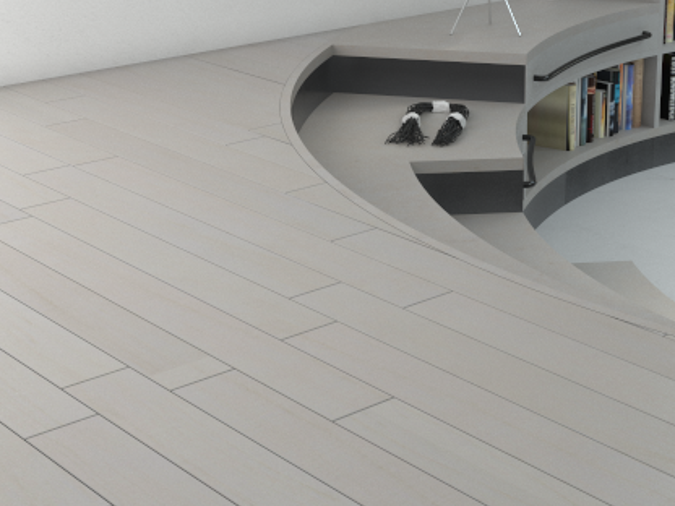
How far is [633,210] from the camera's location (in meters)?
5.42

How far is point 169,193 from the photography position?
3.47m

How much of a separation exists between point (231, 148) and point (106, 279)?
3.15 feet

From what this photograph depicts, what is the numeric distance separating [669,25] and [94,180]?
307 centimetres

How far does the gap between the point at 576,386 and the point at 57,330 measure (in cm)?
97

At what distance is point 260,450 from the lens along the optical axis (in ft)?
7.32

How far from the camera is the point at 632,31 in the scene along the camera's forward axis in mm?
5614

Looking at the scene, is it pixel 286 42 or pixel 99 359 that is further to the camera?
pixel 286 42

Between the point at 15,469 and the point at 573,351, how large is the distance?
0.97m

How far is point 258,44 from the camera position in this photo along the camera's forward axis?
5.07 m

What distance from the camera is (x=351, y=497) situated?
2.09 meters

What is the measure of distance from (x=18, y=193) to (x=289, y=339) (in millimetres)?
1140

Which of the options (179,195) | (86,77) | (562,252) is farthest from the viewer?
(562,252)

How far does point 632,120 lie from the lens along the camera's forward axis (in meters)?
5.87

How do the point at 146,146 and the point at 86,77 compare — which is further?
the point at 86,77

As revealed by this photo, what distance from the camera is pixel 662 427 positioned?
7.39 feet

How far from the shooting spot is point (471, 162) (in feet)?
14.1

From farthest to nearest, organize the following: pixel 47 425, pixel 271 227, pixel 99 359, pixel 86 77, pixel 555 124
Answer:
pixel 555 124 > pixel 86 77 > pixel 271 227 > pixel 99 359 > pixel 47 425

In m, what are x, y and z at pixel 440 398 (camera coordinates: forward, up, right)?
(2.38, -0.24, 0.17)

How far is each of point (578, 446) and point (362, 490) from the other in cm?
35

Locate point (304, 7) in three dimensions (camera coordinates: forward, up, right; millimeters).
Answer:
(5186, 886, -118)

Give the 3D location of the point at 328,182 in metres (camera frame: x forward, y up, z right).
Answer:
(3.52, 0.17, -0.02)

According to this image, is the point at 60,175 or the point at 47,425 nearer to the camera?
the point at 47,425
